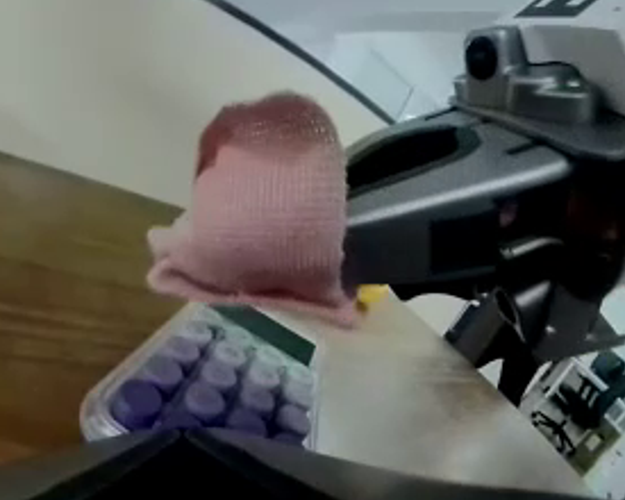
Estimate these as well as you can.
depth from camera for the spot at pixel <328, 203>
9.2 centimetres from the camera.

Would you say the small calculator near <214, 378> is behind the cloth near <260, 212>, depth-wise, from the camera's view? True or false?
True

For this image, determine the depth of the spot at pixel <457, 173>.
About 11.5 centimetres.

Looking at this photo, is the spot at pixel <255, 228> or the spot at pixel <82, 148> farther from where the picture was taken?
The spot at pixel <82, 148> is farther.

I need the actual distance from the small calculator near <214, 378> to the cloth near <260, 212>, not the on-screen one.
Somewhere around 8.2 centimetres.

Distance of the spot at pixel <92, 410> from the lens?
Maybe 10.0 centimetres.

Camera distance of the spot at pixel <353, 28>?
About 275.9 centimetres.

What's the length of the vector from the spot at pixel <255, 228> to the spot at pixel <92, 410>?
It comes to 9.1 centimetres.

